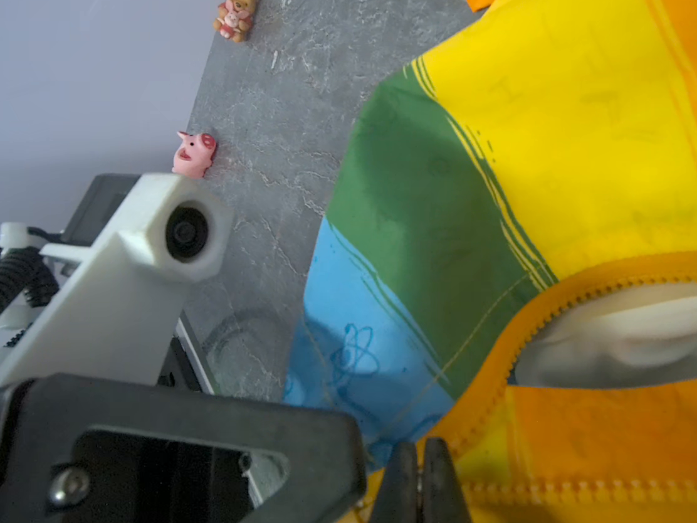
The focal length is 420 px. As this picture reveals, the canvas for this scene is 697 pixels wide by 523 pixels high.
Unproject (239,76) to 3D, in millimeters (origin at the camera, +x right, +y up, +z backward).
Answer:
(-95, 158, -389)

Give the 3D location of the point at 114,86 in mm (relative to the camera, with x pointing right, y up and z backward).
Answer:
(-236, 171, -466)

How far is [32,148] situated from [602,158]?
1.726 feet

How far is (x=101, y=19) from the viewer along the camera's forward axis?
44.0 cm

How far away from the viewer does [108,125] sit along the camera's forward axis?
47.8 centimetres

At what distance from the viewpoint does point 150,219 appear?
15.0 centimetres

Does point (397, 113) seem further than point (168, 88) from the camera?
No

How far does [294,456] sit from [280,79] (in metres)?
0.292

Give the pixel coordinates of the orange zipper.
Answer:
[623,492]

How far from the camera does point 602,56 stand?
0.287 ft

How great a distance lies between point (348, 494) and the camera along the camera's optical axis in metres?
0.085

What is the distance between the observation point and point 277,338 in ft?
0.934

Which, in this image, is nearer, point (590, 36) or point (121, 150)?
point (590, 36)

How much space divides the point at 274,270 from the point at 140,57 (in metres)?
0.313

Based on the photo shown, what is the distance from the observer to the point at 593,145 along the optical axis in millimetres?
95

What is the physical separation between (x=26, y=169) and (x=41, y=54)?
0.347 ft

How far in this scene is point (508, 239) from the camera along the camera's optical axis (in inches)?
4.61

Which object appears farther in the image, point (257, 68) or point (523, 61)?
point (257, 68)
